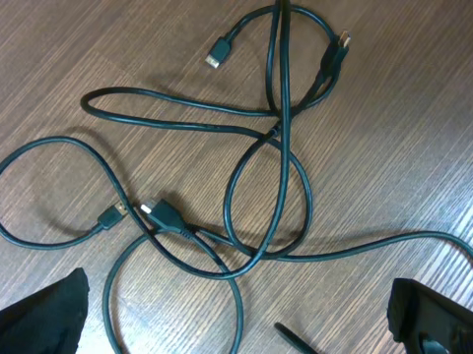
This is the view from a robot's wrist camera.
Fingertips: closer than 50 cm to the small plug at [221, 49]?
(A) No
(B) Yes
(B)

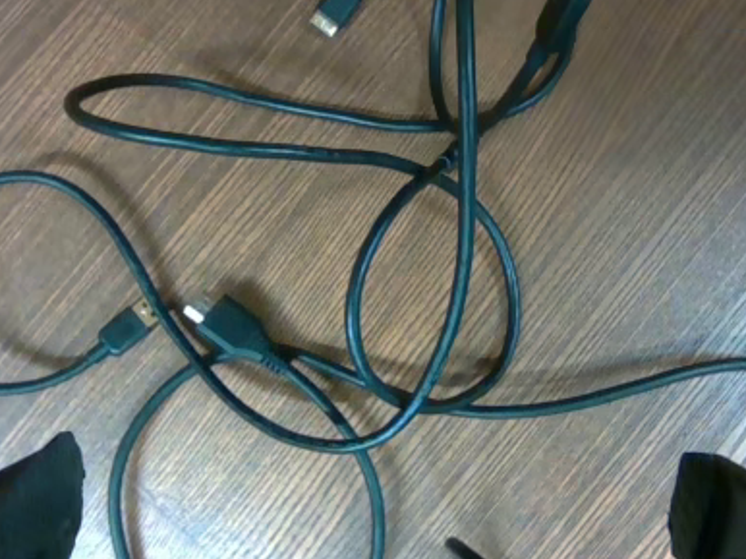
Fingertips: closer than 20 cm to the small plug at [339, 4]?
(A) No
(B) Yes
(A)

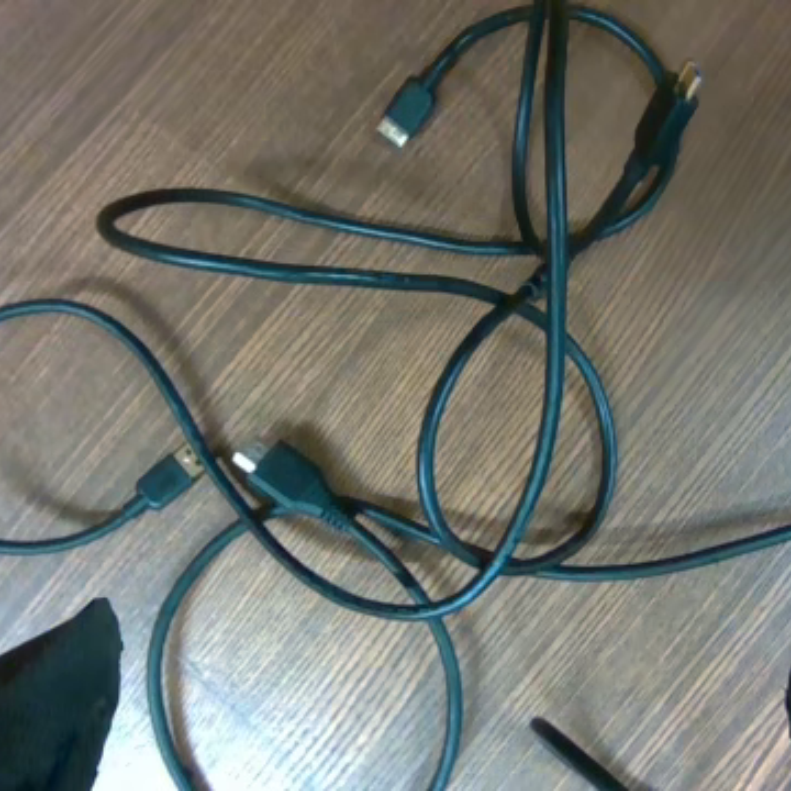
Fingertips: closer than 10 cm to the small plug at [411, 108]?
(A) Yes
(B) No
(B)

